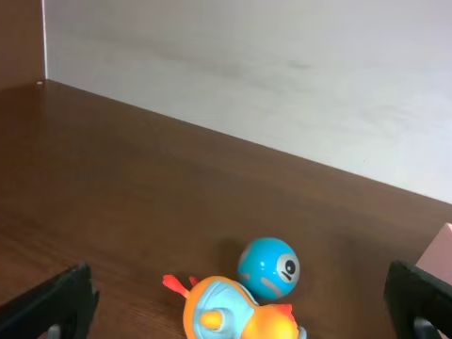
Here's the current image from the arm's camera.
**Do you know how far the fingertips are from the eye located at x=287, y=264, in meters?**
0.194 meters

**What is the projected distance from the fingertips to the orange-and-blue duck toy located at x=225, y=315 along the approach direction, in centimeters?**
8.2 centimeters

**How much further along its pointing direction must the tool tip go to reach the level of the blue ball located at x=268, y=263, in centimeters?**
14.0 centimeters

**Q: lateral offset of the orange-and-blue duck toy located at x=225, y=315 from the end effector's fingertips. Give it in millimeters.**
Left by 13 millimeters

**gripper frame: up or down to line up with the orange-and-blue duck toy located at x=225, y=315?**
Down

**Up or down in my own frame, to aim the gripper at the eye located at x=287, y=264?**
Down

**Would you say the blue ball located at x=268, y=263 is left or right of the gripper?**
Right

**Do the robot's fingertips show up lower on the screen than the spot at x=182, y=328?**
No

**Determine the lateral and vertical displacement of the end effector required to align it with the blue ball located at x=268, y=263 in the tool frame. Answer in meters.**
Right by 0.023 meters; down by 0.124 meters

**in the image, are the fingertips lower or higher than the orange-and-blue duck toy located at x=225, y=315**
Higher

